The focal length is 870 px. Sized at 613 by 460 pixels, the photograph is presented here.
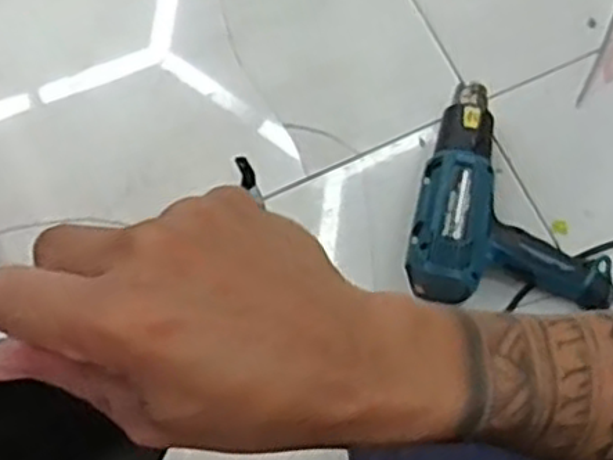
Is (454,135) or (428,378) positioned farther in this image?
(454,135)

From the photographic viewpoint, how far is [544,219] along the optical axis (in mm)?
898

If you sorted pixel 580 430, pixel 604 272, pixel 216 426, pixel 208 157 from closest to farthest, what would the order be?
pixel 216 426, pixel 580 430, pixel 604 272, pixel 208 157

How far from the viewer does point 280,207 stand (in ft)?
3.065

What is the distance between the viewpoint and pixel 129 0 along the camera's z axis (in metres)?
1.078

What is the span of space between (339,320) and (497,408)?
0.061m

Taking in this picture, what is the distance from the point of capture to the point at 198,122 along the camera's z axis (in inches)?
38.97

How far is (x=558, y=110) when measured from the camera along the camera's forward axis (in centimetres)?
87.8

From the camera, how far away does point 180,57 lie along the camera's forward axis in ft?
3.348

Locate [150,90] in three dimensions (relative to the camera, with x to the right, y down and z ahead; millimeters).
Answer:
(-169, -152, 1012)

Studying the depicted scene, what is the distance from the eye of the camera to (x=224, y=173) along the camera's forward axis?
97.7 cm

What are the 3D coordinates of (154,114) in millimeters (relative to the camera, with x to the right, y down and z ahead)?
(-164, -125, 1006)

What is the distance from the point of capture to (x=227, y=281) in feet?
0.832

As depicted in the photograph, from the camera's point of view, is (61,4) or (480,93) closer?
(480,93)

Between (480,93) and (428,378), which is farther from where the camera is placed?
(480,93)

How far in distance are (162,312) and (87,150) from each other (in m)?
0.804

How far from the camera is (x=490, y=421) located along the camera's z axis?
27.8 cm

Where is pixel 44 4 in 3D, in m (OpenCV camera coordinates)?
(-0.300, -0.260, 1.096)

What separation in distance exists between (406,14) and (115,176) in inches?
14.70

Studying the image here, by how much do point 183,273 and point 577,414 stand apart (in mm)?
142

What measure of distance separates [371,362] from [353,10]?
81.0 cm

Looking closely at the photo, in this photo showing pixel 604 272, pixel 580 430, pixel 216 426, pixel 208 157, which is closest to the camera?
pixel 216 426

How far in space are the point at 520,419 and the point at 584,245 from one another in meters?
0.652
